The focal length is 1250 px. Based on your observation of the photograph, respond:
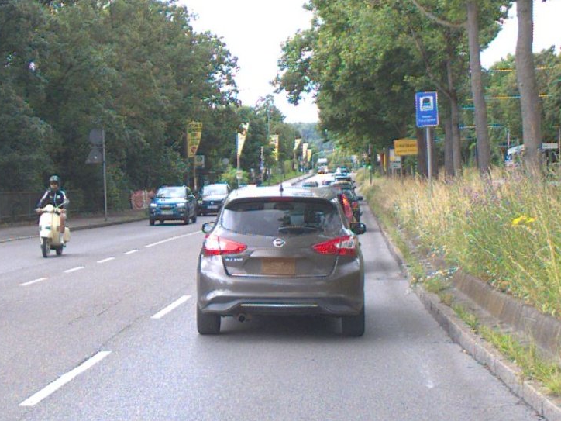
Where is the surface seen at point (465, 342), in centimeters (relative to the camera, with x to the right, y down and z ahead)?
(182, 124, 1251)

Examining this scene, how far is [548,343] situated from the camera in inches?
418

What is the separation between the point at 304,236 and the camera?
12566mm

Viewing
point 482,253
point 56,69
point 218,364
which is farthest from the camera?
point 56,69

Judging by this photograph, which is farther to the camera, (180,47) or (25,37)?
(180,47)

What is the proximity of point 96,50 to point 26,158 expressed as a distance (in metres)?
8.95

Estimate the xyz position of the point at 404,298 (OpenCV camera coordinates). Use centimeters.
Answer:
(169, 115, 1719)

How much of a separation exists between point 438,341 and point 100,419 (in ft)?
16.8

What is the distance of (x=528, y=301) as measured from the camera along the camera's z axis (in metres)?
11.7

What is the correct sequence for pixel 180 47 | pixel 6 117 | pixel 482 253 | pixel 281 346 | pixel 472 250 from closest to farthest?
pixel 281 346 < pixel 482 253 < pixel 472 250 < pixel 6 117 < pixel 180 47

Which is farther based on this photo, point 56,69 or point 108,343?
point 56,69

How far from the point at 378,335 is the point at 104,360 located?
3224mm

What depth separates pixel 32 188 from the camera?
169ft

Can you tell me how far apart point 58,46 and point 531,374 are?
43011 millimetres

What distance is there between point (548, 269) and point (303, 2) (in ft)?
76.5

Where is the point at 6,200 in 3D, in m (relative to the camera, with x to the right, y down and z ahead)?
(-10.16, -0.34, 45.89)

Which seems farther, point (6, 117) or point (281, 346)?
point (6, 117)

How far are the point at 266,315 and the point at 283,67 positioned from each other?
50717 millimetres

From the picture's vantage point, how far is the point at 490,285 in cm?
1418

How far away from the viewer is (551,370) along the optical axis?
30.2 feet

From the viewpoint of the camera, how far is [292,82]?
2409 inches

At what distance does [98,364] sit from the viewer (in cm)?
1077

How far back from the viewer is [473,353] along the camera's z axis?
38.5ft
